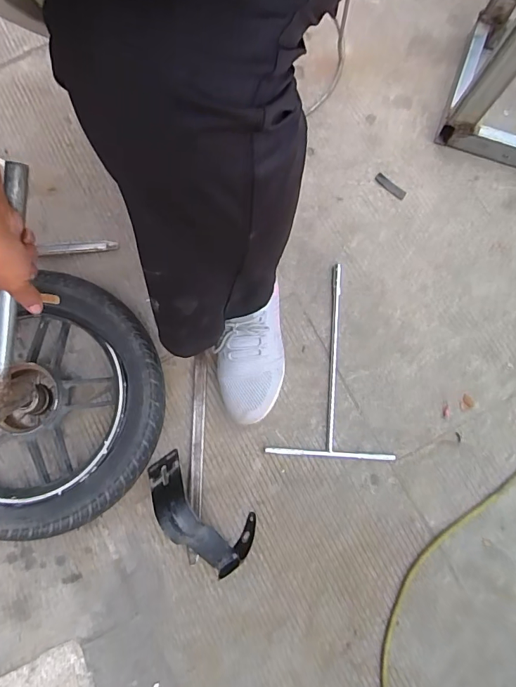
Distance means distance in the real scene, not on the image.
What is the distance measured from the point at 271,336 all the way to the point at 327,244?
201mm

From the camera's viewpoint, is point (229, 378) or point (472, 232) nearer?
point (229, 378)

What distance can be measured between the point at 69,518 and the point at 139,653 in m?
0.214

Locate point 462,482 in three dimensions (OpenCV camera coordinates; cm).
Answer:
(30.2, 20.5, 61.5)

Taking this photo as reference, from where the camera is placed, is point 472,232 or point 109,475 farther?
point 472,232

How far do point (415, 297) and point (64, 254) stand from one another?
57.3 centimetres

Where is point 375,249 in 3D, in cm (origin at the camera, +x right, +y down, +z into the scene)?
(19.1, -15.3, 68.0)

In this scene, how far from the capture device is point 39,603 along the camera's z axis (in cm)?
58.5

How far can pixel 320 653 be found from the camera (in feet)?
1.849

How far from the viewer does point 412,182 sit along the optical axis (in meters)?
0.706

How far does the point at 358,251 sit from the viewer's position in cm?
68.0

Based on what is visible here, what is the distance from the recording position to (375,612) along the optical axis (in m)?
0.573

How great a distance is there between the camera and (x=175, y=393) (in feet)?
2.079

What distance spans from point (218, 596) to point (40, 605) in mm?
251

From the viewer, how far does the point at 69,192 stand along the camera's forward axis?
0.711m

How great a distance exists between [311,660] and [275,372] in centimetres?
39.1

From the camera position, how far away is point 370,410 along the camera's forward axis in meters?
0.629

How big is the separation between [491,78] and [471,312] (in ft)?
1.076

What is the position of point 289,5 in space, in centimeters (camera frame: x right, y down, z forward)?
(1.5, -16.4, 20.2)

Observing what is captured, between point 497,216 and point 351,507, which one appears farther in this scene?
point 497,216

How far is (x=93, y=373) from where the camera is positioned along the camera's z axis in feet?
2.119

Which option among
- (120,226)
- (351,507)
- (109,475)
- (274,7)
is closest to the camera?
(274,7)

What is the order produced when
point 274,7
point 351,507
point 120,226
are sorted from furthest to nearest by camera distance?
1. point 120,226
2. point 351,507
3. point 274,7
